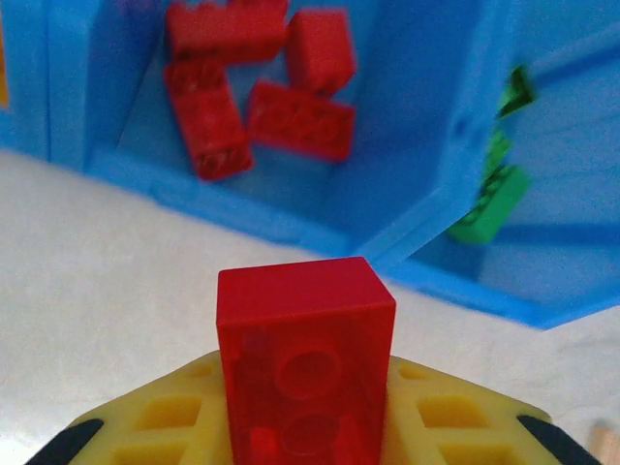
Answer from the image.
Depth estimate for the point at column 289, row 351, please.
About 2.7 inches
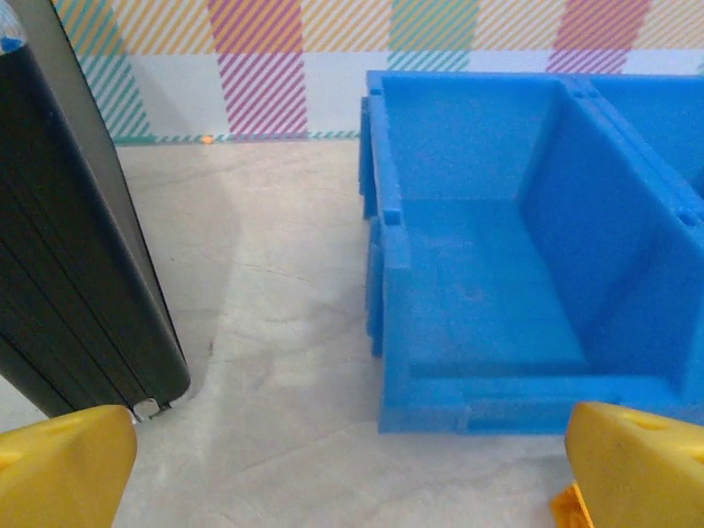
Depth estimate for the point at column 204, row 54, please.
About 17.1 inches
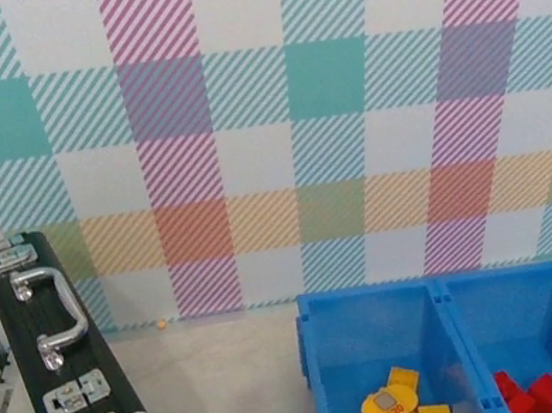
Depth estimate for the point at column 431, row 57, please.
About 24.5 inches
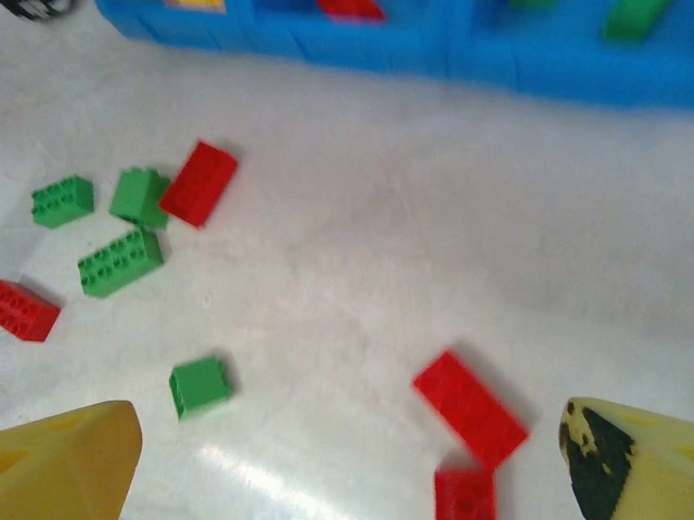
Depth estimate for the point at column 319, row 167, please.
About 12.8 inches
